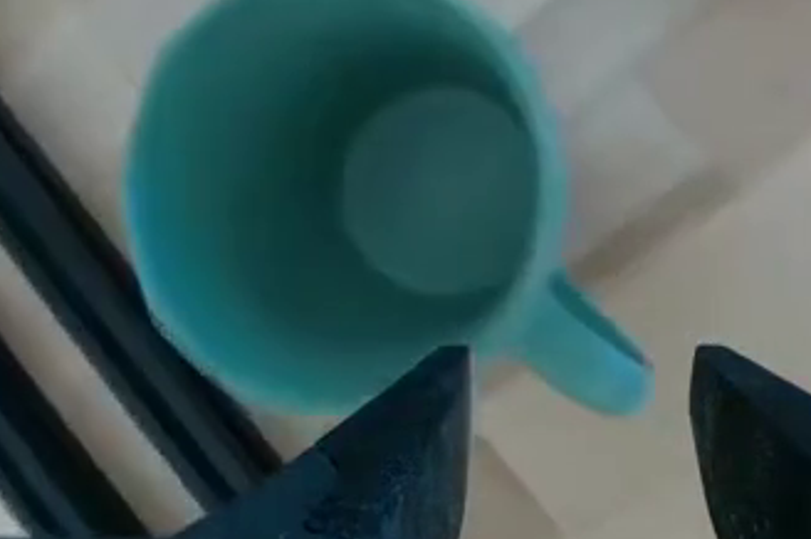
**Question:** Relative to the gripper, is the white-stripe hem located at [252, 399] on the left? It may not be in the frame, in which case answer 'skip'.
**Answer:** skip

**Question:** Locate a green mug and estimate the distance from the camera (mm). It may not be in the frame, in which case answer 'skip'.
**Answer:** [344, 176], 245mm

